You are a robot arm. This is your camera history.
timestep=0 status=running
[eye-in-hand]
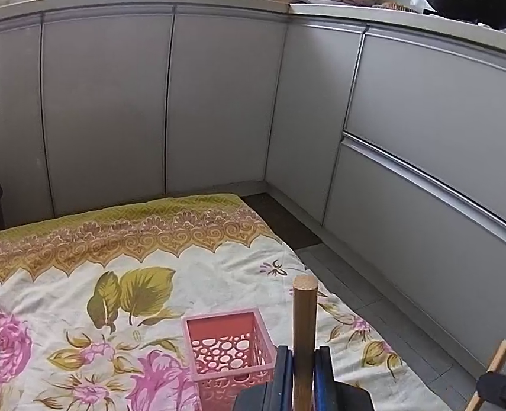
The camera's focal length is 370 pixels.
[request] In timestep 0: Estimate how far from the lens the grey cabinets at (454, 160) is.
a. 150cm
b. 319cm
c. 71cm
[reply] c
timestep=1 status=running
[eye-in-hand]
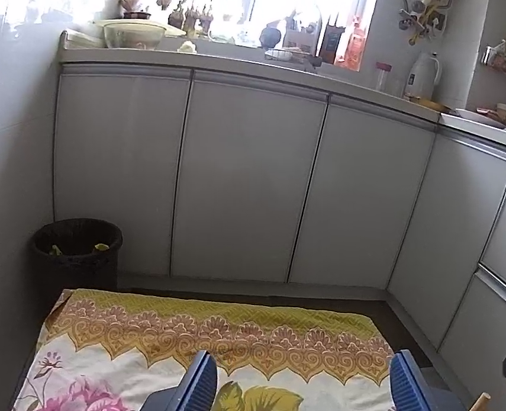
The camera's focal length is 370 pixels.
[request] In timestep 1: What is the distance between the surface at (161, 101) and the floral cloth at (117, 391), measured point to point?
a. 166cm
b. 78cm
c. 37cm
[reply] b
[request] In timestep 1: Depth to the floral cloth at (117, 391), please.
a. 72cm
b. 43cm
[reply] b
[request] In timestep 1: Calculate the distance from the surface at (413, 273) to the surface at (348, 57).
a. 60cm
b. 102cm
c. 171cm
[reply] b
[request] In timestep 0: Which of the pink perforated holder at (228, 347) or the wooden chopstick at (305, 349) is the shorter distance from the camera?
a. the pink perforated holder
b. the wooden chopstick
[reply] b
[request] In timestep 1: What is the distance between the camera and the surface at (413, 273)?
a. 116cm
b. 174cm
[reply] a
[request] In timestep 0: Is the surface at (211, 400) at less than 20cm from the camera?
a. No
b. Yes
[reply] a
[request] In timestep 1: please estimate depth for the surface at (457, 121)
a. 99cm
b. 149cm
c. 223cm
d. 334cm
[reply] a
